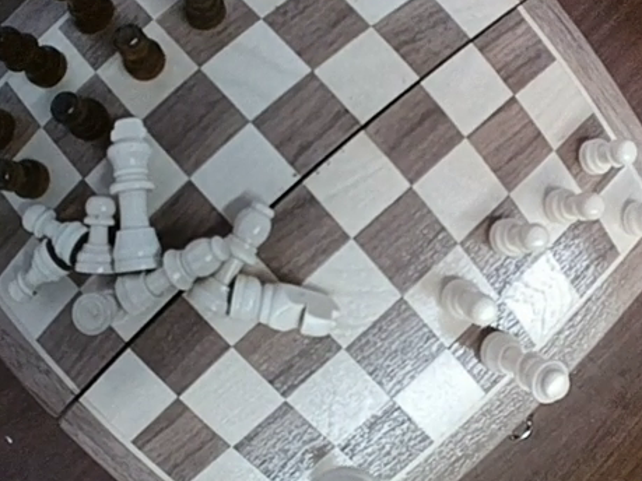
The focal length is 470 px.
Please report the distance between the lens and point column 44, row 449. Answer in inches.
About 7.6 inches.
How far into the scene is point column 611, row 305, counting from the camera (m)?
About 0.190 metres.
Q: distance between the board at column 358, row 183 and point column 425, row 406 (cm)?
Roughly 9.4 centimetres in a straight line.
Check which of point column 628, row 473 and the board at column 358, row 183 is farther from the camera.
The more distant is point column 628, row 473.
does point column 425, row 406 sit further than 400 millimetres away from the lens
No
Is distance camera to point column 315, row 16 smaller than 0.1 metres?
No
